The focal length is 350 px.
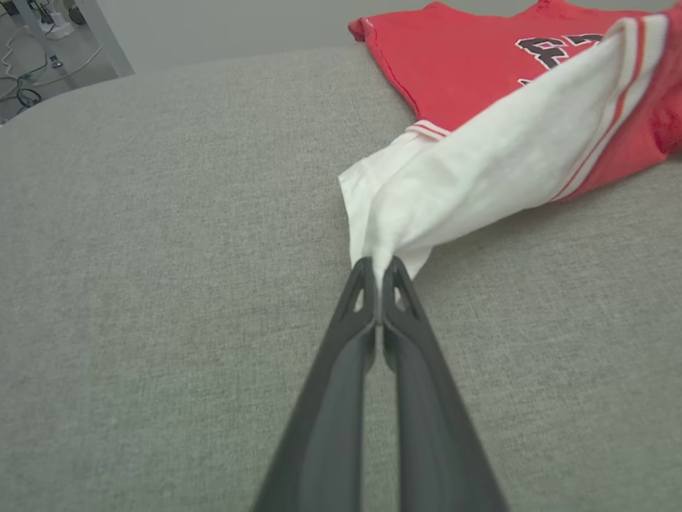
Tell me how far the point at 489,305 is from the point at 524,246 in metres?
0.039

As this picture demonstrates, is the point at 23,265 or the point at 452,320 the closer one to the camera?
the point at 452,320

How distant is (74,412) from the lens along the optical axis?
0.491 feet

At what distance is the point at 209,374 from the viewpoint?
0.152 meters

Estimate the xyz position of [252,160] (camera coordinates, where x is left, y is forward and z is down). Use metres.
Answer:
(0.056, 0.223, -0.061)

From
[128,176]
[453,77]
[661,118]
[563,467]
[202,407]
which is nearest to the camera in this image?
[563,467]

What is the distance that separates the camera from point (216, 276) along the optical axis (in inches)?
6.98

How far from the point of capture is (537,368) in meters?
0.139

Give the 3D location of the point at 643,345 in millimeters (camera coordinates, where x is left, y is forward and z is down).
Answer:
(-130, 138, 39)

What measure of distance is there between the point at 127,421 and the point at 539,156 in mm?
205

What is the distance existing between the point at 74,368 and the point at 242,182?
0.406ft

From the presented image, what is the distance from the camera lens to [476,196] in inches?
5.36

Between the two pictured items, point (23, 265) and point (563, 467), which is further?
point (23, 265)

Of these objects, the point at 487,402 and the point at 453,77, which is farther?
the point at 453,77

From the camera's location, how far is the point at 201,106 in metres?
0.271

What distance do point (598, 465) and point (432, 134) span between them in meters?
0.169

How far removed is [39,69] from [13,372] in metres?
1.621

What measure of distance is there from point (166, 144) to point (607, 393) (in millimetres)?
288

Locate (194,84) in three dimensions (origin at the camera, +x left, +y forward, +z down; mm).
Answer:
(127, 301, -149)

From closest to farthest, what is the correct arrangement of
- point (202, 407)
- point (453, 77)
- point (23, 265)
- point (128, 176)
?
point (202, 407) < point (23, 265) < point (128, 176) < point (453, 77)

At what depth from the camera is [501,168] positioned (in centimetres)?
13.7

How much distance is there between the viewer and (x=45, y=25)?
1.461 metres

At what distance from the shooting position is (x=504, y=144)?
134 millimetres
